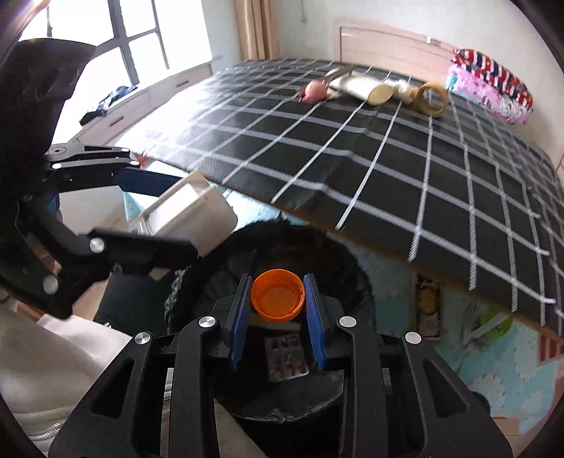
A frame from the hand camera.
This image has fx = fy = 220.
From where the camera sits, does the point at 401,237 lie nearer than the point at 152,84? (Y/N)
Y.
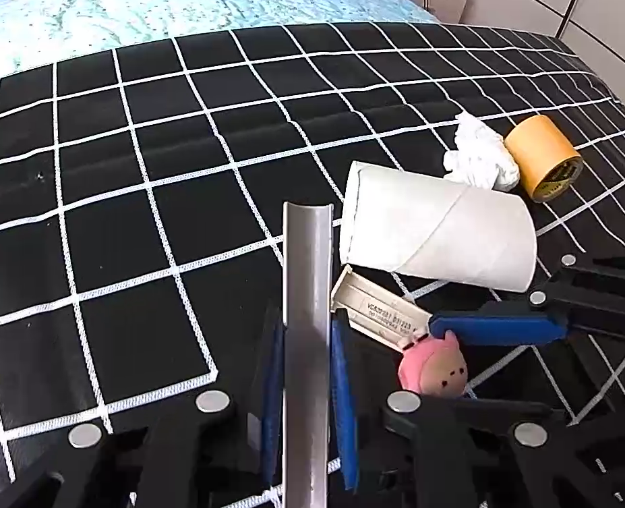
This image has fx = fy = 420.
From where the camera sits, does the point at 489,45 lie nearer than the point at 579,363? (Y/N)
N.
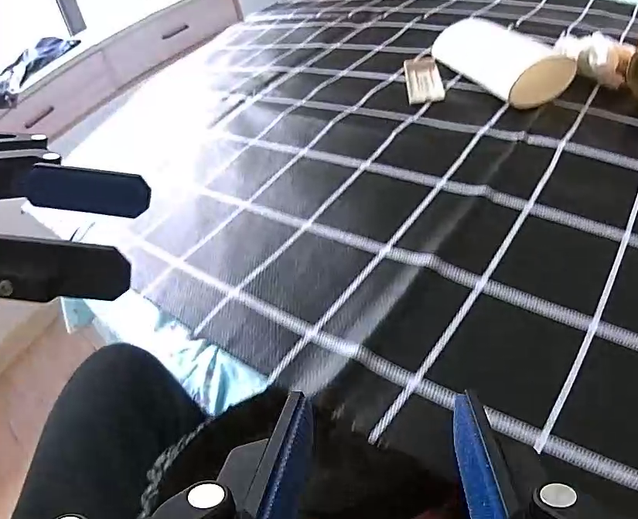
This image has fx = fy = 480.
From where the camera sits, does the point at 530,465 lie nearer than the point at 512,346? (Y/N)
Y.
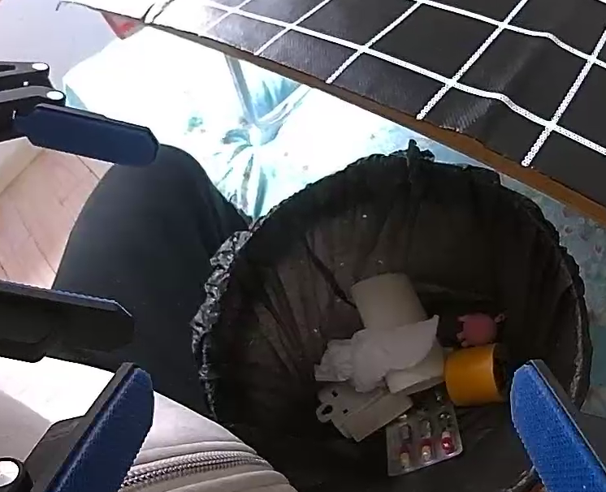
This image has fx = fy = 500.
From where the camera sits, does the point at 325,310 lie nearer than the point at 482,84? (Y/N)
N.
